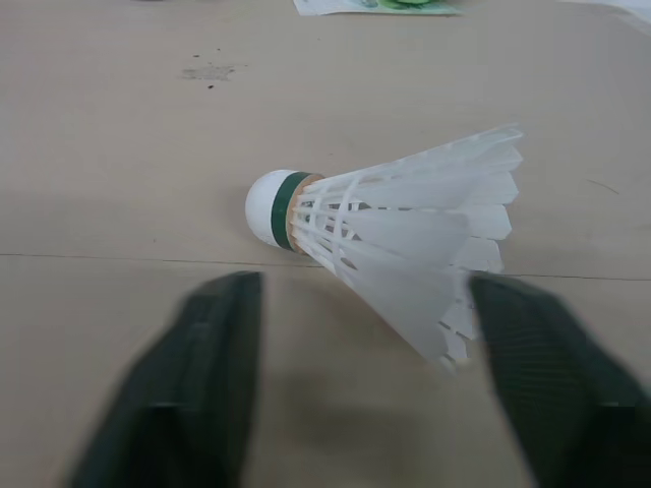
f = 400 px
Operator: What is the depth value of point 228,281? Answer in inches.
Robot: The camera is 3.5 in from point 228,281.
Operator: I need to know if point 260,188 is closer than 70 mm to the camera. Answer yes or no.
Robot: no
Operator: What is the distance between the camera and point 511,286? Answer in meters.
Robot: Its depth is about 0.087 m.
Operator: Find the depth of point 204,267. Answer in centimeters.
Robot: I'd estimate 12.6 cm.
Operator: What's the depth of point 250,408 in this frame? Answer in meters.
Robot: 0.081 m, roughly.
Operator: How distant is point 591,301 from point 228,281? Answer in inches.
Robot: Looks like 4.4 in.
